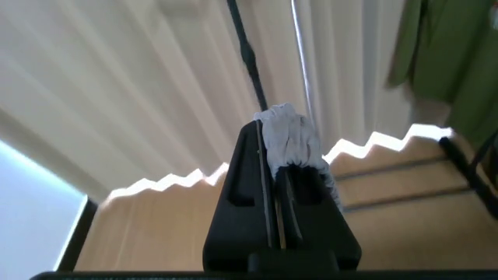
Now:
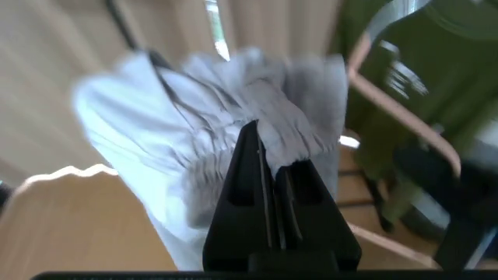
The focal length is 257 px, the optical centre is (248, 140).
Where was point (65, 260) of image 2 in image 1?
[148, 268]
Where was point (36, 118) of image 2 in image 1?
[125, 129]
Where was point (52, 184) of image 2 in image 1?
[132, 199]
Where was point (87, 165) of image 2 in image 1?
[162, 177]
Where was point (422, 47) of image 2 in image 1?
out of view
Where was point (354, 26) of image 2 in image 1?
out of view
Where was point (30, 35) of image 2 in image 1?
[131, 47]
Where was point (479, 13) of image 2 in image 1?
out of view
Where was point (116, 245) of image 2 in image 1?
[195, 251]
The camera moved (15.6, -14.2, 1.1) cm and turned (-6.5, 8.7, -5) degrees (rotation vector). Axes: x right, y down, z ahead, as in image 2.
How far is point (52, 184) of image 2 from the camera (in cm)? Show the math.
Same point in image 1: (132, 199)
Lens distortion: small
Corrected for the turn = (132, 199) rotated by (6.5, -8.7, 5) degrees = (80, 160)
Shift in x = 80 - 52 = 28 px
Pixels from centre = 80 - 248 = -168 px
Depth = (focal length * move right - pixels from centre * move ahead) / shift = (257 * 15.6 - (-168) * 1.1) / 28 = (4009.2 - (-184.8)) / 28 = 4194 / 28 = 149.8 cm
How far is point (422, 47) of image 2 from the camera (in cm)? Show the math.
Same point in image 1: out of view, so can't triangulate
Estimated depth ≈ 50.7 cm
